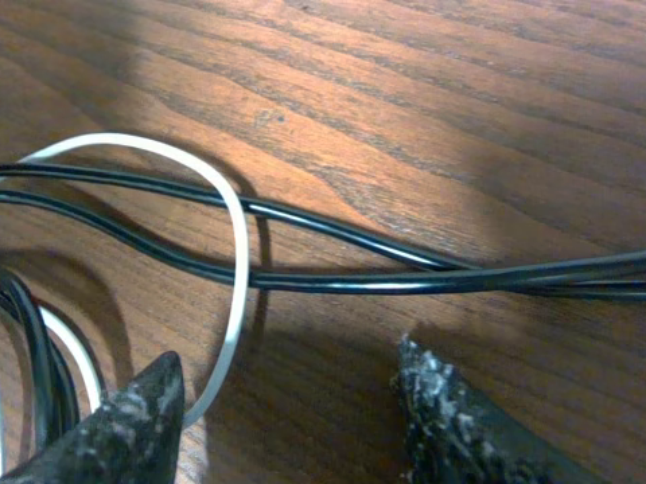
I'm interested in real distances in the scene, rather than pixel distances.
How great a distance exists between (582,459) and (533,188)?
58 mm

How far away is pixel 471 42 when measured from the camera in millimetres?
123

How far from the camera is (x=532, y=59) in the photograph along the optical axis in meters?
0.119

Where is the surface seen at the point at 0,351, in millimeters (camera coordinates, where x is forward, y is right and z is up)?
(117, -92, -31)

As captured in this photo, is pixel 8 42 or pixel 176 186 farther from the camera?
pixel 8 42

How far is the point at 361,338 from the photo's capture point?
0.103 meters

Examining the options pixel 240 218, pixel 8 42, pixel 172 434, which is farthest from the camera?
pixel 8 42

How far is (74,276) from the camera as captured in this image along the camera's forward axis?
120mm

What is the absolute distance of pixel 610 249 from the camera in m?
0.101

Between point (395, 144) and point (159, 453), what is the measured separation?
0.298 ft

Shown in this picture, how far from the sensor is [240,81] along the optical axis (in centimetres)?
13.2

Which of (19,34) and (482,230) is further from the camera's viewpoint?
(19,34)

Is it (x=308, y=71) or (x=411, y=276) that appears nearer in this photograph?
(x=411, y=276)

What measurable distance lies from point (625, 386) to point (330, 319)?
0.061 metres

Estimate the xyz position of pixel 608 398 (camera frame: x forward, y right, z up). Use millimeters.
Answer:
(92, 57, -31)

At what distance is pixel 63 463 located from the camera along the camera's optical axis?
0.178ft

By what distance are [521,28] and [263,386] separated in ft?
0.381

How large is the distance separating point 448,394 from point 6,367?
0.117 meters

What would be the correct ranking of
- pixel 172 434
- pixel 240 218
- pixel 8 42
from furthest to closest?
pixel 8 42, pixel 240 218, pixel 172 434

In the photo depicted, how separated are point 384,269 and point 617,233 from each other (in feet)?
0.168

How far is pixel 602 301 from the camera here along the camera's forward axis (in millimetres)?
98

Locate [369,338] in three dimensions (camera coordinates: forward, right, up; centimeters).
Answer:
(10.3, 1.1, -2.2)

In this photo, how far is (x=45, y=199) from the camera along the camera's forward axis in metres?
0.124
